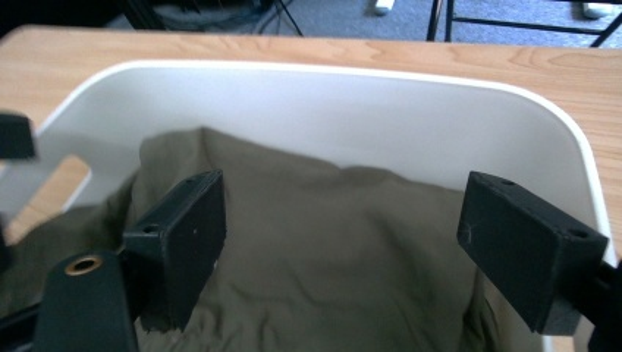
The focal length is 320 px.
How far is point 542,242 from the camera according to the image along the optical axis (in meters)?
0.07

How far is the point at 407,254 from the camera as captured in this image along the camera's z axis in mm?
162

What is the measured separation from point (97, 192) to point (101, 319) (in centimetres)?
20.4

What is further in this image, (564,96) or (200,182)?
(564,96)

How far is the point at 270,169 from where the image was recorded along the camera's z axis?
0.22 meters

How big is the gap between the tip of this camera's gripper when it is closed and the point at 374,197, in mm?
86

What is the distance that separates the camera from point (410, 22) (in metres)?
1.30

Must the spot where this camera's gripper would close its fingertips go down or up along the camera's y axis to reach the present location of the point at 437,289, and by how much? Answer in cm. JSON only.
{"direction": "down", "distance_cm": 4.5}

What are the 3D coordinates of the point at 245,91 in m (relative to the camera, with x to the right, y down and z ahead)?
(-0.039, -0.052, 0.194)

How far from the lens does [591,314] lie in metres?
0.06

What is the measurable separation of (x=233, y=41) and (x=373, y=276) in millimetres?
317

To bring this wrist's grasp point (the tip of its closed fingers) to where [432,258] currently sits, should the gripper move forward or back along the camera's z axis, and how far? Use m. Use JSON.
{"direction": "forward", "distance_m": 0.043}

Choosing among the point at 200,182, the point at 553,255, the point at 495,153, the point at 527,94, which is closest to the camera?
the point at 553,255

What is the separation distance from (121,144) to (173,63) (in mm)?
73

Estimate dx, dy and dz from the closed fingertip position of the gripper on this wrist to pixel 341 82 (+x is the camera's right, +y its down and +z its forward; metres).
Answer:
(0.007, -0.058, 0.055)

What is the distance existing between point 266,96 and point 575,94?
0.24 meters

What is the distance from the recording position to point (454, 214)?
6.92 inches

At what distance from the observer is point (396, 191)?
0.19 meters

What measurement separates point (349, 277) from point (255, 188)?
90mm

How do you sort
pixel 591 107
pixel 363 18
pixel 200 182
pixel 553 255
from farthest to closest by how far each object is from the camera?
pixel 363 18 > pixel 591 107 > pixel 200 182 > pixel 553 255

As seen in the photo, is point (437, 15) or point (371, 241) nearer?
point (371, 241)

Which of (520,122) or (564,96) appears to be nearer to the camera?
(520,122)

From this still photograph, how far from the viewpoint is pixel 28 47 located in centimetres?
46.5

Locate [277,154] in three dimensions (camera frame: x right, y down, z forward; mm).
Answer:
(-22, -16, 224)

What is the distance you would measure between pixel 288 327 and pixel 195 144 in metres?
0.13

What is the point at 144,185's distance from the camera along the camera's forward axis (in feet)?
0.66

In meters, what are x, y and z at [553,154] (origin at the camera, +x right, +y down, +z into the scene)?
(0.106, -0.010, 0.137)
